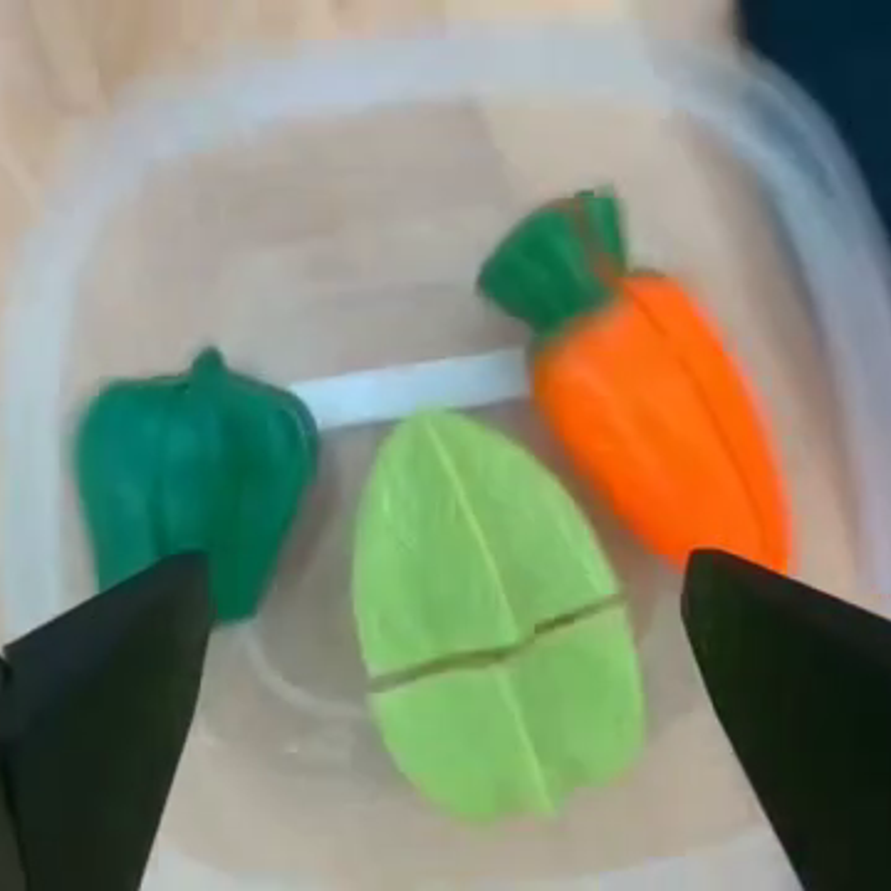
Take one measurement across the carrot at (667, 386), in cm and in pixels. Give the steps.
Physical size: about 3.6 cm
Edge pixels: (568, 450), (724, 351)
Size in pixels = sqrt((724 - 568)^2 + (450 - 351)^2) = 185 px
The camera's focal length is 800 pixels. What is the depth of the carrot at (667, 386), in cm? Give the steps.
Depth = focal length * physical size / size in pixels = 800 * 3.6 / 185 = 15.6 cm
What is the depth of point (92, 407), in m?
0.146
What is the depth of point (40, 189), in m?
0.203
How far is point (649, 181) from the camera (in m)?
0.191
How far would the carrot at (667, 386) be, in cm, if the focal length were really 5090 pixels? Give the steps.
Depth = focal length * physical size / size in pixels = 5090 * 3.6 / 185 = 99.0 cm
